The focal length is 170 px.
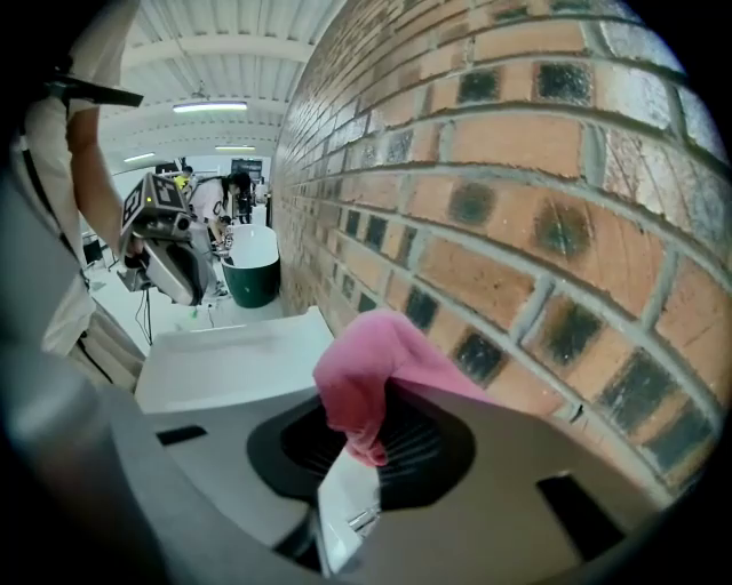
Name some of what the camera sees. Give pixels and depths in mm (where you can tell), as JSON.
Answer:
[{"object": "pink cloth", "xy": [368, 371]}, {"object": "dark green tub", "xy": [254, 277], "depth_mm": 1445}]

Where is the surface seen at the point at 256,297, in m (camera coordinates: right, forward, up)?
(-1.099, 1.576, -0.078)

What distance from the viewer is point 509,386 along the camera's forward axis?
0.350 feet

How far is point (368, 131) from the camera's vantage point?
9.05 inches

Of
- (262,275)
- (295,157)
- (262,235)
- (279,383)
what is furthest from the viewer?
(262,235)

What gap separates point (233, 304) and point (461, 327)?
6.723 ft

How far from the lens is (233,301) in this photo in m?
1.60

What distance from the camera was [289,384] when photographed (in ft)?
1.16

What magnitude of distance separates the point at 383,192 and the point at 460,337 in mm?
205

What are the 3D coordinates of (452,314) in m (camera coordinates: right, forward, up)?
(0.084, 0.155, -0.024)

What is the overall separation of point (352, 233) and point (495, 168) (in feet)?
0.79

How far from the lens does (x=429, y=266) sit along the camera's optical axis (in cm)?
17.3

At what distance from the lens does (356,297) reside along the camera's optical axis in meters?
0.32

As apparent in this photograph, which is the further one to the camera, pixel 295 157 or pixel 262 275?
pixel 262 275

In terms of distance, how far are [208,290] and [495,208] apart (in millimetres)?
2431

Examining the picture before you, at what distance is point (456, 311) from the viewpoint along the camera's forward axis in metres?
0.15

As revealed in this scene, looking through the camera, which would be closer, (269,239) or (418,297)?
(418,297)

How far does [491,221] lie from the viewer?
11.4 centimetres
